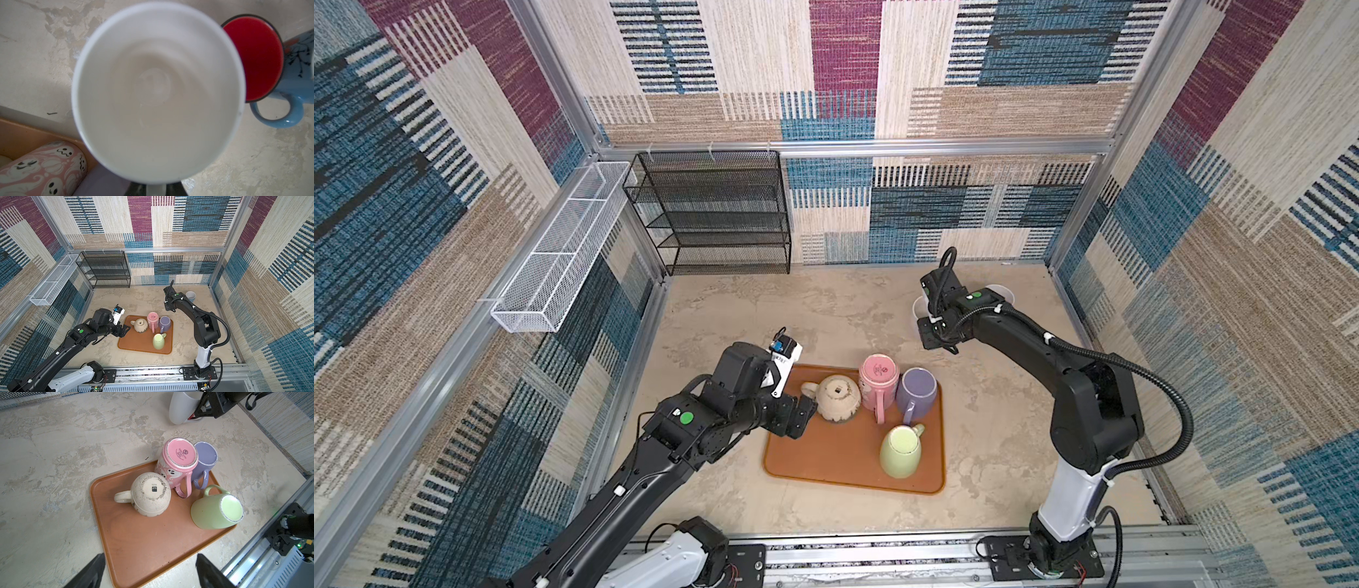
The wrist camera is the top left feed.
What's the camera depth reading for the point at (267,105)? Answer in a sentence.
The scene depth at the point at (267,105) is 21.7 cm.
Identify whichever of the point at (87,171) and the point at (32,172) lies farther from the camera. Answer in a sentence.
Between the point at (87,171) and the point at (32,172), the one lying at greater depth is the point at (87,171).
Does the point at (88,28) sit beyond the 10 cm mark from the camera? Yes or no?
Yes
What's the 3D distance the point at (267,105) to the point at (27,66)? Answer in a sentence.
The Euclidean distance from the point at (267,105) to the point at (27,66) measures 43.3 cm.
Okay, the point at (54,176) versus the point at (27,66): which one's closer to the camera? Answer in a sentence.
When the point at (54,176) and the point at (27,66) are compared by distance to the camera, the closer is the point at (54,176).
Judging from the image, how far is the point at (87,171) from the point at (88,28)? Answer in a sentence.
A straight line from the point at (87,171) to the point at (88,28) would be 22.5 cm long.
